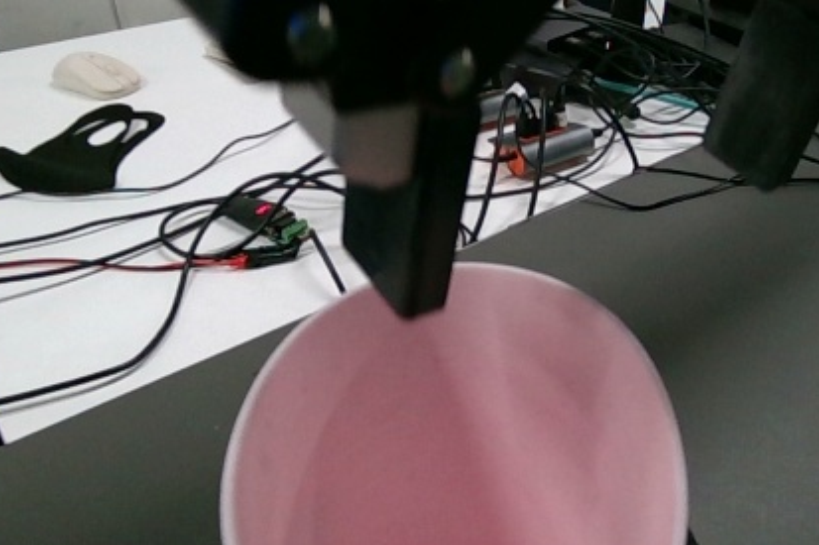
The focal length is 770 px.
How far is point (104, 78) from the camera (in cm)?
87.9
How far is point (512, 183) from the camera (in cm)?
75.9
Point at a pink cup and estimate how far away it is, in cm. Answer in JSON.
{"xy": [455, 486], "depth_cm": 15.7}
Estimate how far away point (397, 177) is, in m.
0.125
